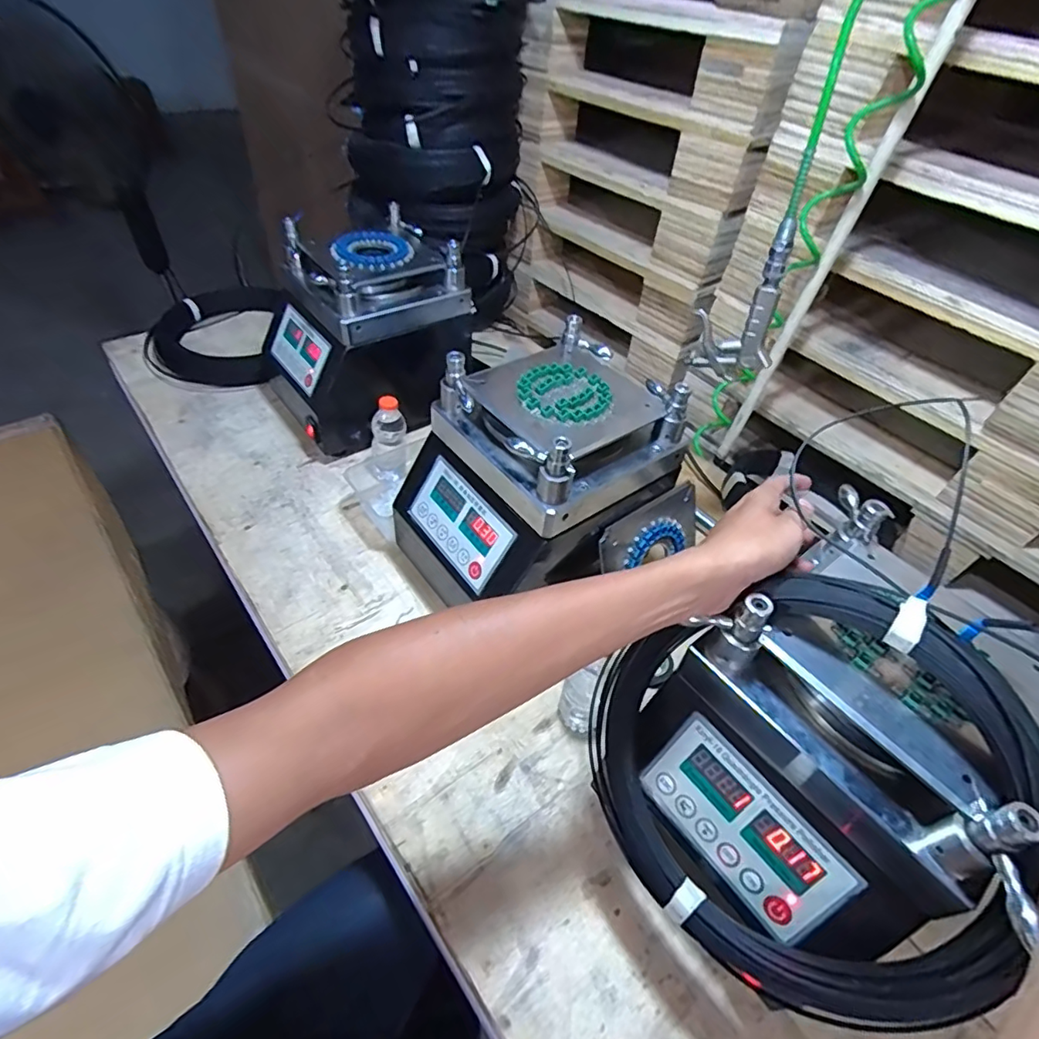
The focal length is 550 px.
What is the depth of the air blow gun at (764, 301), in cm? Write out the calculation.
Endpoints: (785, 215), (750, 376)
Physical size ≈ 18.2 cm
Apparent size = √((785 − 750)² + (376 − 215)²) = 165 px
Distance = focal length × physical size ÷ apparent size = 550 × 18.2 ÷ 165 = 60.7 cm
